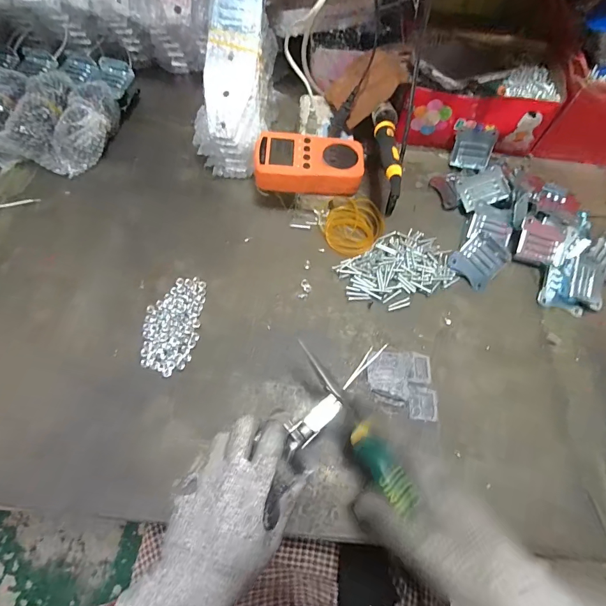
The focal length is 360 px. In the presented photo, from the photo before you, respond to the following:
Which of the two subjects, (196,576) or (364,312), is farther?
(364,312)

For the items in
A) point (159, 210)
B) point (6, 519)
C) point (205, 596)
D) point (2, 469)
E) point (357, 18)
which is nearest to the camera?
point (205, 596)

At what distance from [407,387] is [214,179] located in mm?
357

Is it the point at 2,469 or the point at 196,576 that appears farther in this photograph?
the point at 2,469

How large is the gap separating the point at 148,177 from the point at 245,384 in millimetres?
300

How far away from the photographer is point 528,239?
436 mm

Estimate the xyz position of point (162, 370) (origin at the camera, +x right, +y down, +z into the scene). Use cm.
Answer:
(-14.6, 7.1, 37.1)

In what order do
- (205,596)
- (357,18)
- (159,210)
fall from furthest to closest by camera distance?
(357,18) → (159,210) → (205,596)

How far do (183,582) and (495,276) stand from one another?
1.407ft

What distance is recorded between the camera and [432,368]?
0.390 metres

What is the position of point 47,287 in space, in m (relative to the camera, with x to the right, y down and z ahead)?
(-0.286, -0.017, 0.400)

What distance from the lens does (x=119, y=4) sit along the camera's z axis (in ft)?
1.461

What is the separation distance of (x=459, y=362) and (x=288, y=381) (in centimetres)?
19.0

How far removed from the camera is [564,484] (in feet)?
1.121

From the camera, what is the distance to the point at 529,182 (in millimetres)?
517

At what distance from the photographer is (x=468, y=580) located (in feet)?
0.744

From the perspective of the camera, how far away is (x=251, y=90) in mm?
417

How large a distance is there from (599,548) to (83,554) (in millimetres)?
1114

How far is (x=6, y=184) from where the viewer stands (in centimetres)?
46.1

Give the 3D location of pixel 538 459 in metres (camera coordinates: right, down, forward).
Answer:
(0.233, 0.155, 0.353)

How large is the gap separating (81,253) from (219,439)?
0.279 m

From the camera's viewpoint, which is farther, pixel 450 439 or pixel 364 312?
pixel 364 312

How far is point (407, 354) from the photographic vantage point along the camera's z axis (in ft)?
1.297
